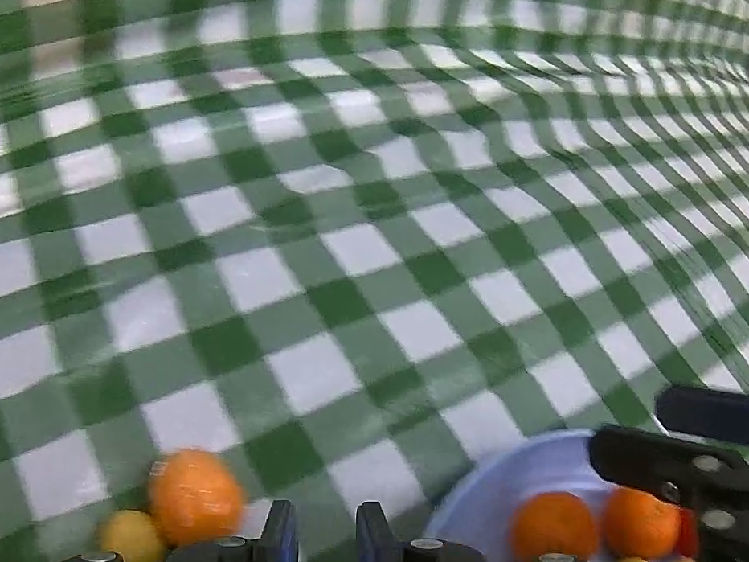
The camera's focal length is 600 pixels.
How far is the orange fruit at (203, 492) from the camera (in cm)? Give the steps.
Physical span ≈ 3.5 cm
Opposite edges: (150, 505), (239, 485)
Apparent span = √((239 - 150)² + (505 - 485)²) = 91 px
Distance from the camera = focal length × physical span / apparent span = 600 × 3.5 / 91 = 23.1 cm
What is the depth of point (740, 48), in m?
0.687
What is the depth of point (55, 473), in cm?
22.6
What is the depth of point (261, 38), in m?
0.400
